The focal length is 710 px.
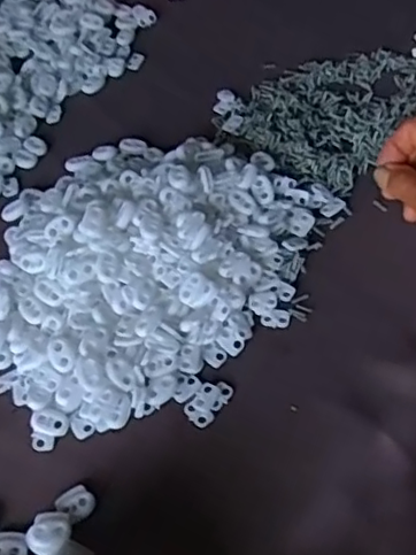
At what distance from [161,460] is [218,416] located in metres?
0.042

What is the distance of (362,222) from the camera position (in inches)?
19.95

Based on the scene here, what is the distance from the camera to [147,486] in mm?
409

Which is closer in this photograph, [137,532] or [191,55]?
[137,532]

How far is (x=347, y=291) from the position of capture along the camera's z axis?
0.472 m

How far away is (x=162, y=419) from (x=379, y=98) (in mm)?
320

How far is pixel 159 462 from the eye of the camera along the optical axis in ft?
1.371

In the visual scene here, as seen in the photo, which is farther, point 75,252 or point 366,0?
point 366,0

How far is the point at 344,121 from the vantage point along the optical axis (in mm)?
561

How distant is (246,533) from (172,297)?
0.151 metres

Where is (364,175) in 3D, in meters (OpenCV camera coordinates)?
(0.117, -0.076, 0.524)

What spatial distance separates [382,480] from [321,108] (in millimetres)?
302

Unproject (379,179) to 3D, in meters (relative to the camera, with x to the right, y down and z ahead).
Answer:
(0.122, -0.069, 0.497)

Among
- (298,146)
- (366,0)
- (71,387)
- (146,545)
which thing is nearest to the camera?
(146,545)

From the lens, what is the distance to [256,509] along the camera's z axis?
1.309 feet

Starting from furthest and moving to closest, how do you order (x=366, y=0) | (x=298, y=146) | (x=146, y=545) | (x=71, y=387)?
(x=366, y=0)
(x=298, y=146)
(x=71, y=387)
(x=146, y=545)

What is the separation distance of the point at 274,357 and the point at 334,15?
1.161 feet

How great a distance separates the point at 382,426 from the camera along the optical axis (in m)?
0.415

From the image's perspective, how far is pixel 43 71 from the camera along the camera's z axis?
0.626 meters

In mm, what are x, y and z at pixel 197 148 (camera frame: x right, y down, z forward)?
(-8, -97, 536)

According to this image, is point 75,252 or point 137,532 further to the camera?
point 75,252

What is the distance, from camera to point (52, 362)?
1.459ft

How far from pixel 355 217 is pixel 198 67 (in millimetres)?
222
